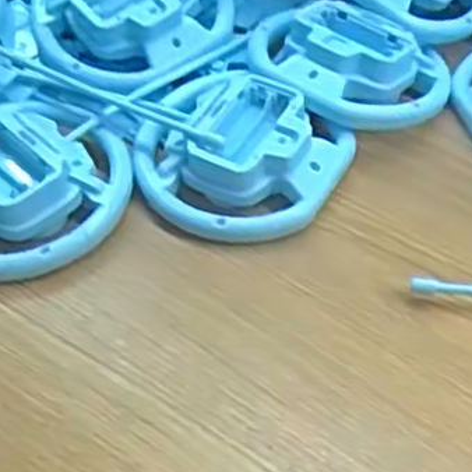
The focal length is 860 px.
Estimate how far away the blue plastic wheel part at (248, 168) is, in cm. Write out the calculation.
Edges: (132, 154), (355, 154)
True size ~ 10.6 cm
Size in the image = 355 - 132 = 223 px
Distance = focal length * true size / size in the image = 860 * 10.6 / 223 = 40.9 cm
